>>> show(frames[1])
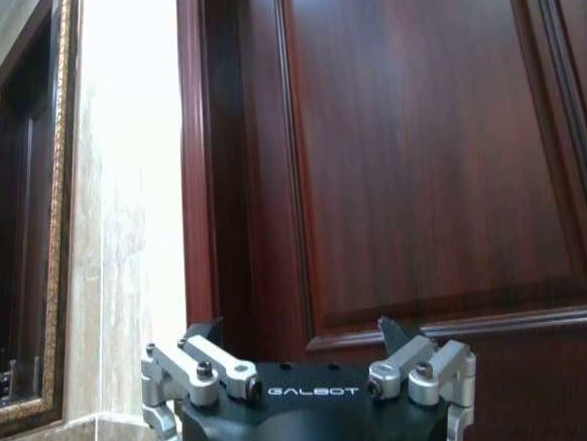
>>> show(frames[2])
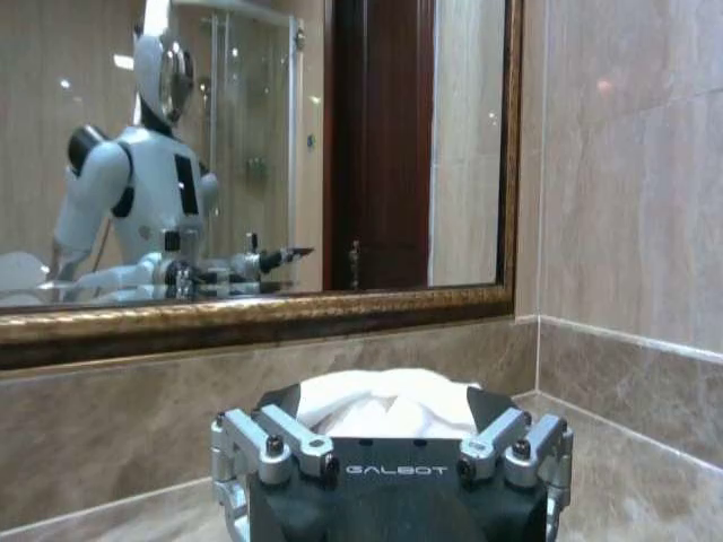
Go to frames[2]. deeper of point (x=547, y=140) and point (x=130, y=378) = point (x=547, y=140)
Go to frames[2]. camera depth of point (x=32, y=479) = 356 millimetres
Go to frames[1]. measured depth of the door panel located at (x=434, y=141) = 502 millimetres
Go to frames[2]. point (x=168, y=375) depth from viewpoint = 410 millimetres
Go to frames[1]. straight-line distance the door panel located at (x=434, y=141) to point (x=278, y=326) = 362 millimetres
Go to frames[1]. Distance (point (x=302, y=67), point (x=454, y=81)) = 286 millimetres
